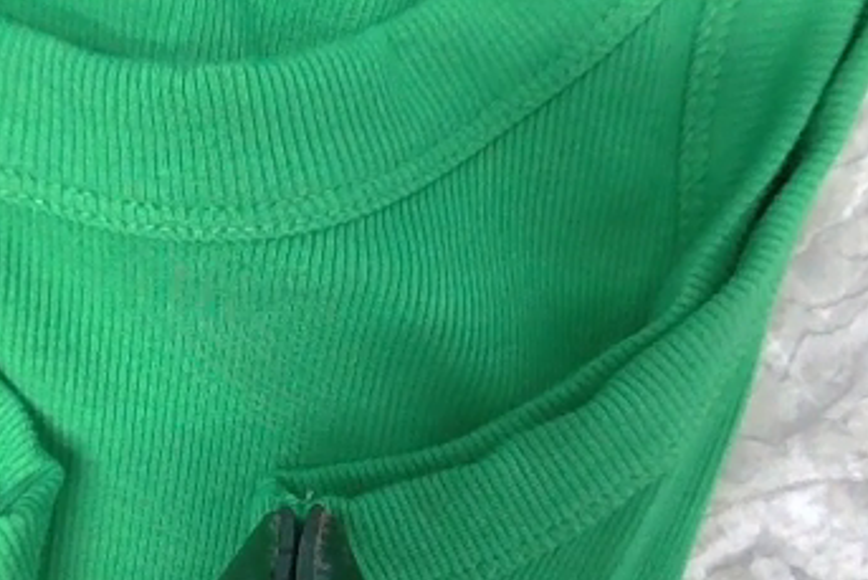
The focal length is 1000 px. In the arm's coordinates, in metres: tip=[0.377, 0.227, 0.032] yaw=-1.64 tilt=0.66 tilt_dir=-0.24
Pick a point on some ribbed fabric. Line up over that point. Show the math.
Ribbed fabric: pixel (31, 201)
Where the gripper would land: (296, 522)
Gap right in the image: about -0.037 m
Gap up in the image: about 0.051 m
Image right, in the arm's axes = (cos(yaw), sin(yaw)) = (cos(-1.64), sin(-1.64)) = (-0.069, -0.998)
Image up, in the arm's axes = (-sin(yaw), cos(yaw)) = (0.998, -0.069)
Move = gap right * image right + gap up * image up = -0.037 * (-0.069, -0.998) + 0.051 * (0.998, -0.069) = (0.053, 0.033) m
Goal = tip + move = (0.377, 0.227) + (0.053, 0.033) = (0.430, 0.260) m
Length of the move = sqrt(0.053^2 + 0.033^2) = 0.062 m
Lined up before the move (within 0.02 m)? 0.062 >= 0.02, so no
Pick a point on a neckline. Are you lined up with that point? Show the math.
Neckline: pixel (279, 145)
Where the gripper would land: (296, 522)
Gap right in the image: about -0.002 m
Gap up in the image: about 0.058 m
Image right, in the arm's axes = (cos(yaw), sin(yaw)) = (cos(-1.64), sin(-1.64)) = (-0.069, -0.998)
Image up, in the arm's axes = (-sin(yaw), cos(yaw)) = (0.998, -0.069)
Move = gap right * image right + gap up * image up = -0.002 * (-0.069, -0.998) + 0.058 * (0.998, -0.069) = (0.058, -0.002) m
Goal = tip + move = (0.377, 0.227) + (0.058, -0.002) = (0.435, 0.225) m
Length of the move = sqrt(0.058^2 + (-0.002)^2) = 0.058 m
Lined up (within 0.02 m)? 0.058 >= 0.02, so no
